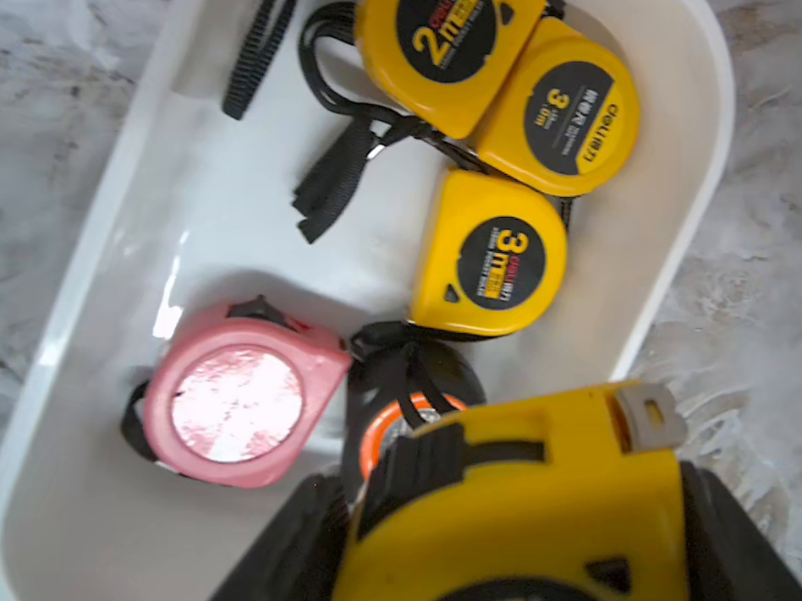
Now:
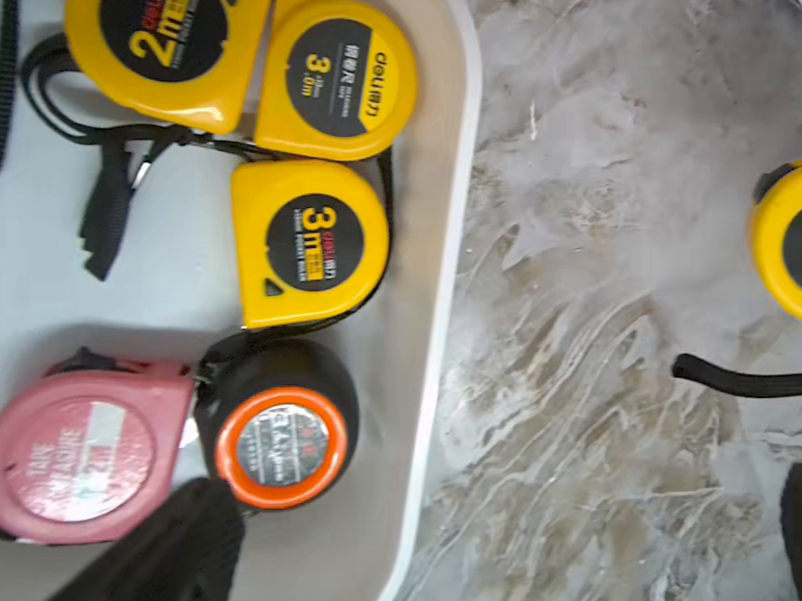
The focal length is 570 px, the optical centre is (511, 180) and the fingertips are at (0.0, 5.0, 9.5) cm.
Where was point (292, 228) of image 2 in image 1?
[486, 244]
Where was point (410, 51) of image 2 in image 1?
[638, 111]
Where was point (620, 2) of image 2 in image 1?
out of view
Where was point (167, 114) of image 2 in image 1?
[417, 107]
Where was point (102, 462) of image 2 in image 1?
[254, 413]
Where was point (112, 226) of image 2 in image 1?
[336, 196]
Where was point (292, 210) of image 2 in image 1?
[492, 227]
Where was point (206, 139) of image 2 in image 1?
[437, 139]
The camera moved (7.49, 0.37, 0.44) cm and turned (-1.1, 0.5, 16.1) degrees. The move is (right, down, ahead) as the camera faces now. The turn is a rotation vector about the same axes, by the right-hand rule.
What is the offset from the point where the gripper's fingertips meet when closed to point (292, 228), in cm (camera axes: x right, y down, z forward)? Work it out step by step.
In image 1: (486, 244)
Lens distortion: small
Without the rotation = (486, 244) rotated by (1.1, -0.5, -16.1) degrees = (498, 238)
Shift in x = 498 - 292 = 206 px
Pixels from centre = 498 - 511 = -13 px
Depth = (focal length * move right - pixels from centre * move ahead) / shift = (570 * 7.49 - (-13) * 0.44) / 206 = (4269.3 - (-5.72)) / 206 = 4275.02 / 206 = 20.8 cm
Right of the camera = (x - centre x) * depth / focal length = (292 - 511) * 20.8 / 570 = -8.0 cm
Down from the camera = (y - centre y) * depth / focal length = (228 - 180) * 20.8 / 570 = 1.8 cm
From the fingertips = (right, down, depth) - fingertips = (-8.0, 1.8, 20.8) - (0.0, 5.0, 9.5) = (-8.0, -3.2, 11.3) cm
If I closed now, would that point be between the fingertips? no
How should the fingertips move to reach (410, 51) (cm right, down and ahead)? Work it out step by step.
In image 1: (638, 111)
Lens distortion: small
Without the rotation = (638, 111) rotated by (1.1, -0.5, -16.1) degrees = (608, 68)
Shift in x = 608 - 410 = 198 px
Pixels from centre = 608 - 511 = 97 px
Depth = (focal length * move right - pixels from centre * move ahead) / shift = (570 * 7.49 - 97 * 0.44) / 198 = (4269.3 - 42.68) / 198 = 4226.62 / 198 = 21.3 cm
Right of the camera: about -3.8 cm
Down from the camera: about -4.5 cm
From the fingertips = (right, down, depth) - fingertips = (-3.8, -4.5, 21.3) - (0.0, 5.0, 9.5) = (-3.8, -9.5, 11.8) cm
If I closed now, would that point be between the fingertips? no
